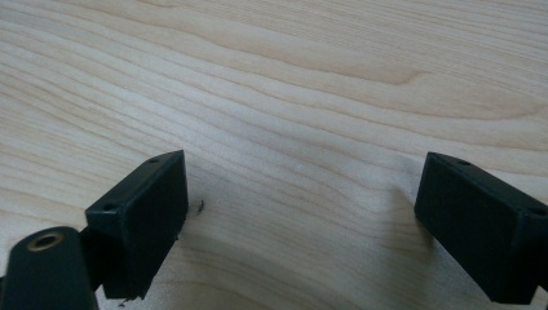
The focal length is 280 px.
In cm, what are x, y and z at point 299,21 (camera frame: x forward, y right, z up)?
(14.8, 1.4, 7.0)

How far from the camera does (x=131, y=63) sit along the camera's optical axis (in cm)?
13.4

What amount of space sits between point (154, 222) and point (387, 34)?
0.455ft

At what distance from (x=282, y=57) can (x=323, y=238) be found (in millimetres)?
86

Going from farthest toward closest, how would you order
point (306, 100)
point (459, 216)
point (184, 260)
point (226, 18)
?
point (226, 18), point (306, 100), point (184, 260), point (459, 216)

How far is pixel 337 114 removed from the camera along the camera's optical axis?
0.396 feet

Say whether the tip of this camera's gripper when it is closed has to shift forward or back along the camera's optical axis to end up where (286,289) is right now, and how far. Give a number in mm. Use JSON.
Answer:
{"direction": "back", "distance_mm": 22}

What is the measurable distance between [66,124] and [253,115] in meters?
0.080

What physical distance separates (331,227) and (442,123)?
0.222 ft

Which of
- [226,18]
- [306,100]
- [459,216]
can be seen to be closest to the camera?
[459,216]

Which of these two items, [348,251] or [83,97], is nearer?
[348,251]

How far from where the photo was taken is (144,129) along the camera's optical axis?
0.117m

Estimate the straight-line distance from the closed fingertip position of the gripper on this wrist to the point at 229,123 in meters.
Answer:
0.034

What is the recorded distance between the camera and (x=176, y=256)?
9.5cm

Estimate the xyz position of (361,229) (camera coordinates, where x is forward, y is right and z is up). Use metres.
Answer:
(0.099, 0.031, -0.026)

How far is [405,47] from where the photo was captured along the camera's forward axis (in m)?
0.139

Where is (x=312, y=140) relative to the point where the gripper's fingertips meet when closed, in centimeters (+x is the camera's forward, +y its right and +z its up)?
(0.2, 0.7, 1.2)

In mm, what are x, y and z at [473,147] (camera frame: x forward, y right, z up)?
(113, 81, 3)

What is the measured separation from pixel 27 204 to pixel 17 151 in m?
0.025

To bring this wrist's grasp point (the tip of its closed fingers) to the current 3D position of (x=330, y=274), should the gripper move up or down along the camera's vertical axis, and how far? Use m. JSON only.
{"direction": "down", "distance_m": 0.033}

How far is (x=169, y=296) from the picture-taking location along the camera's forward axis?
0.292 feet

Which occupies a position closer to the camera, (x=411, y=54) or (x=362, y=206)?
(x=362, y=206)

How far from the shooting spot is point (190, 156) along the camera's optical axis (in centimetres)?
11.2

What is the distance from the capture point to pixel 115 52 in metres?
0.138

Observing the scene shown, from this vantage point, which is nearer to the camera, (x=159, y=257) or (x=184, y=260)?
(x=159, y=257)

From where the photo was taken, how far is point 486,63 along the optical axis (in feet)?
0.439

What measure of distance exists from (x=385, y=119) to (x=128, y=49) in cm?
12.7
